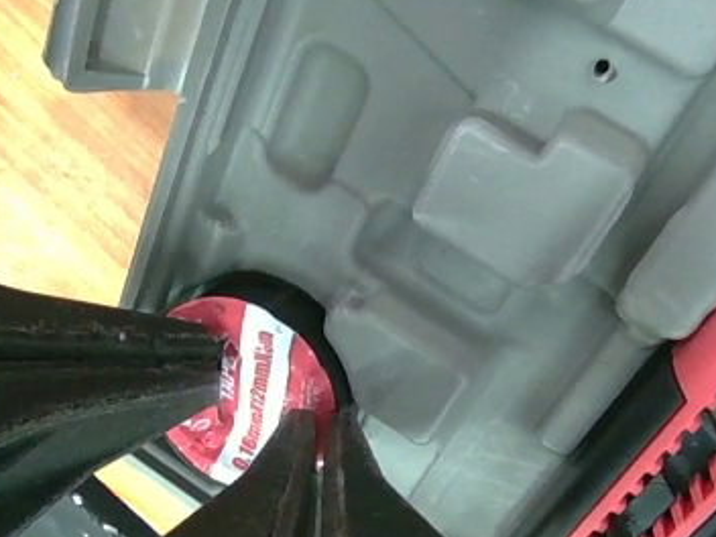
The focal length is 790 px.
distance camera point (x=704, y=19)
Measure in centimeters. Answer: ~10 cm
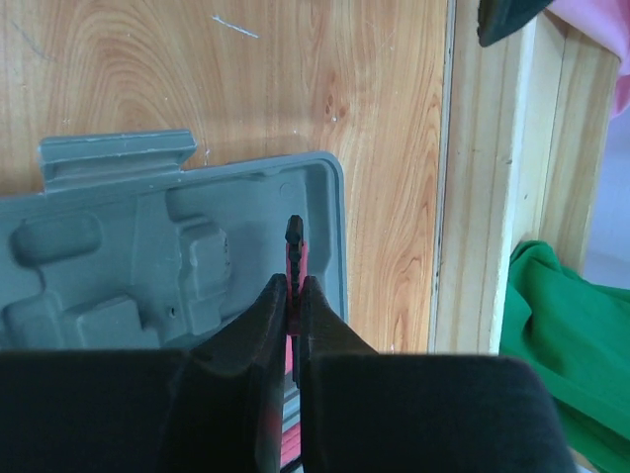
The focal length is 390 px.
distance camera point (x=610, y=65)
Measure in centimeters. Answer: ~37 cm
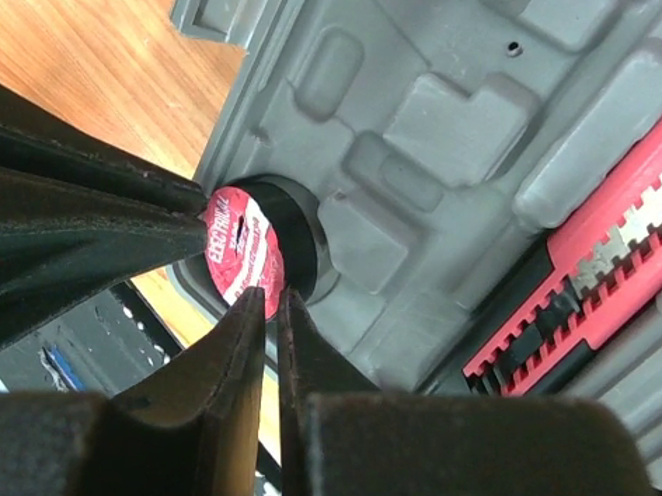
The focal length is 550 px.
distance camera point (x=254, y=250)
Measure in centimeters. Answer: ~16 cm
